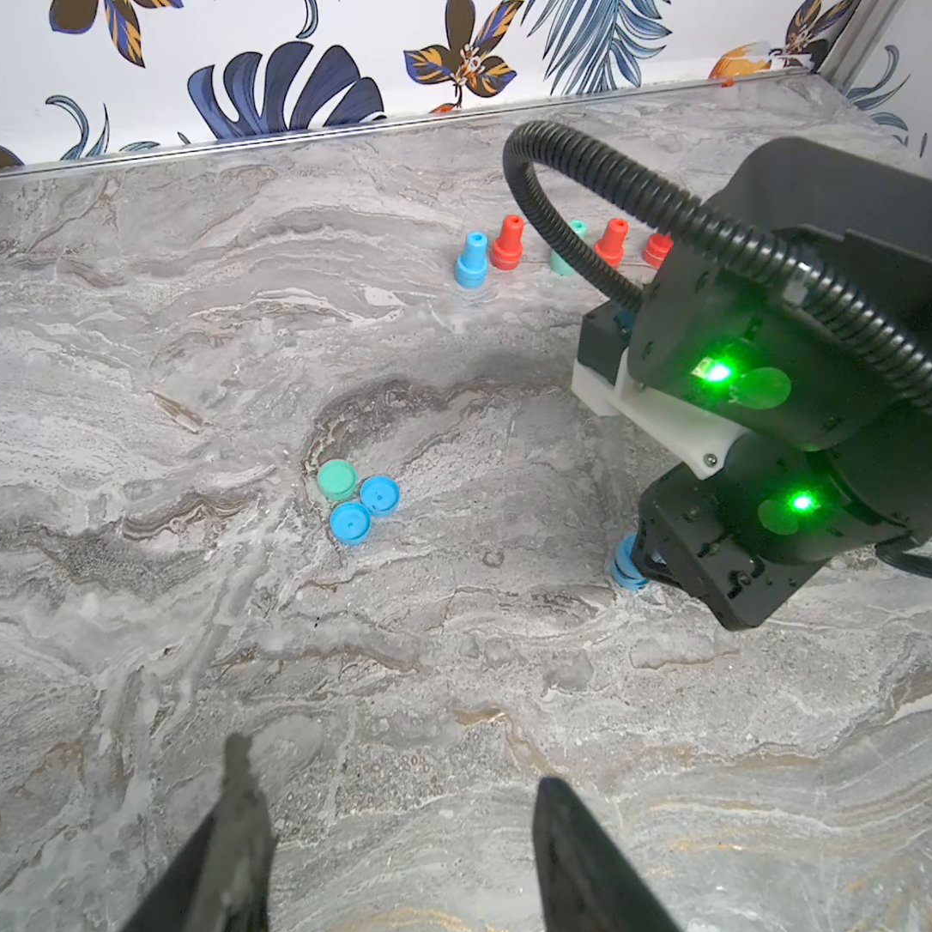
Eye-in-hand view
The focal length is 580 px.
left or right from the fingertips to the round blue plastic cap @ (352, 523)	Left
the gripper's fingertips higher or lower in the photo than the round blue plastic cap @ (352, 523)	Lower
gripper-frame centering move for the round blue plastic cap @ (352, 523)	3.1 cm left; 10.0 cm down
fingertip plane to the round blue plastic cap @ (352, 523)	25.9 cm
